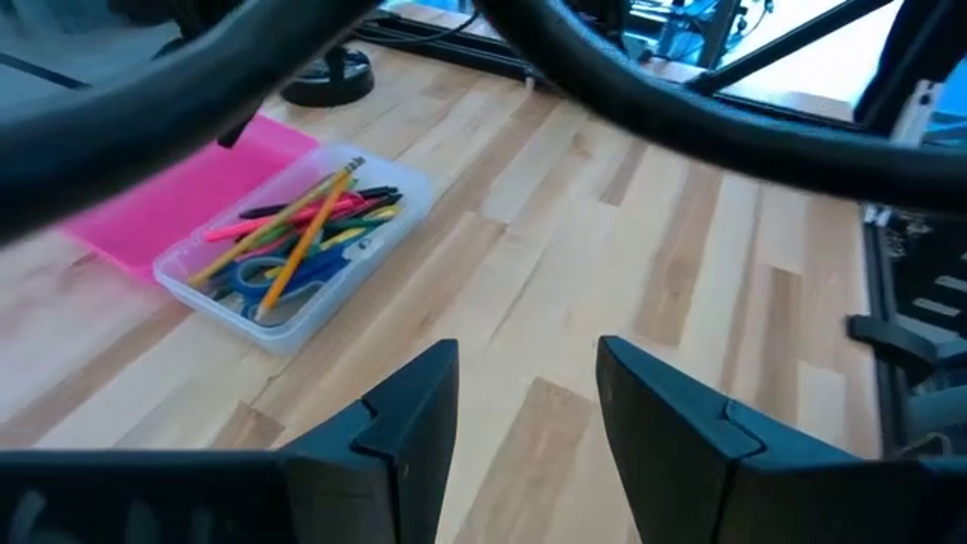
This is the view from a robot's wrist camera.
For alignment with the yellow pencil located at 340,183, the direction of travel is left.
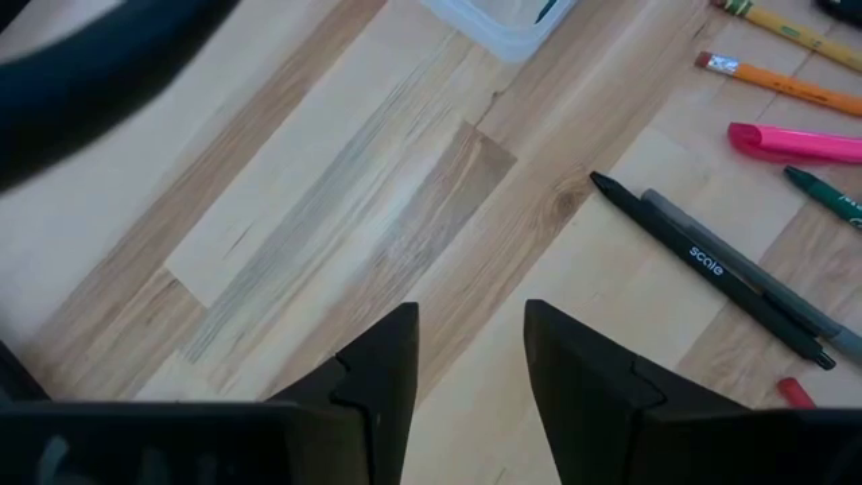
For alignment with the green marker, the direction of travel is right.
